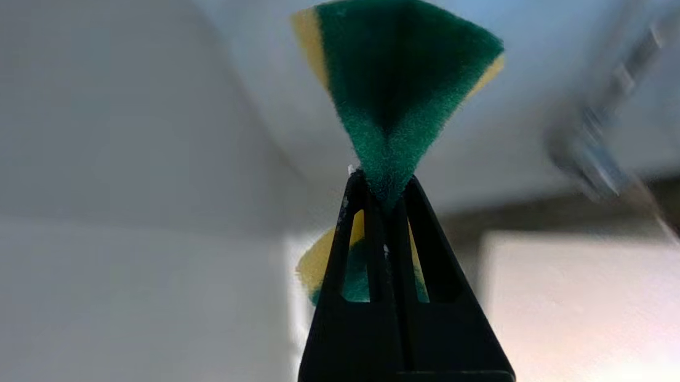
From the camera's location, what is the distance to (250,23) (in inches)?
17.54

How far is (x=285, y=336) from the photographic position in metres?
0.56

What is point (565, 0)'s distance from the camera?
0.42 metres

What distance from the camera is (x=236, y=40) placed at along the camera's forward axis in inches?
18.30

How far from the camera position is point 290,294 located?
0.59m

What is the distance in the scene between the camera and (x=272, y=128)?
618 millimetres

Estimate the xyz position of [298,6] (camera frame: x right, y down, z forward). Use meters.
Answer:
(-0.044, -0.198, 0.430)

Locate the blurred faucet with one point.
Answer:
[599, 148]

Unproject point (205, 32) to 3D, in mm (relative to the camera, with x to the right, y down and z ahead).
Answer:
(-150, -178, 449)

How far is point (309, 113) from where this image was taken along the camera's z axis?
0.58m

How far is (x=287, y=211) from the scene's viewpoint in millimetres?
629
